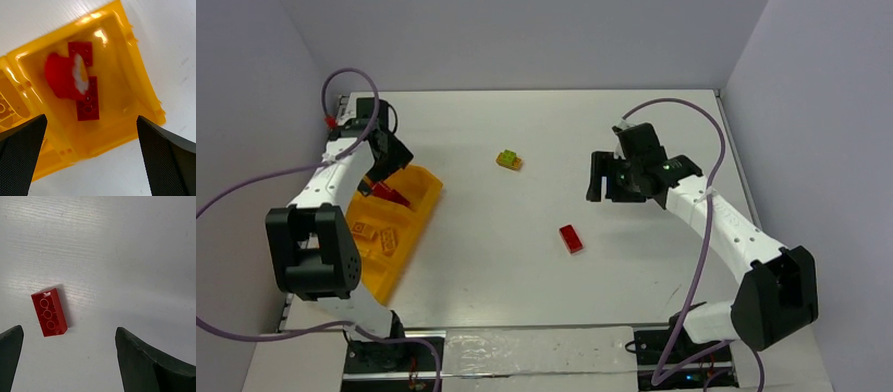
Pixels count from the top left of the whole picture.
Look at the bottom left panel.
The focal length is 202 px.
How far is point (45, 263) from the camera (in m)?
0.282
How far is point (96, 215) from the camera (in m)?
0.244
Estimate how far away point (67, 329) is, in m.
0.300
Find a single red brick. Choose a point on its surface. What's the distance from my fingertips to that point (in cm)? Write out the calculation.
Where the fingertips would meet: at (68, 331), depth ≈ 14.9 cm
Single red brick: at (49, 312), depth ≈ 28.0 cm
Forward = object depth − fingertip depth = 28.0 − 14.9 = 13.1 cm
Right of the fingertips ≈ -3.0 cm
Down from the fingertips ≈ -1.0 cm
Distance = √(forward² + right² + down²) = √(13.1² + (-3.0)² + (-1.0)²) = 13.5 cm
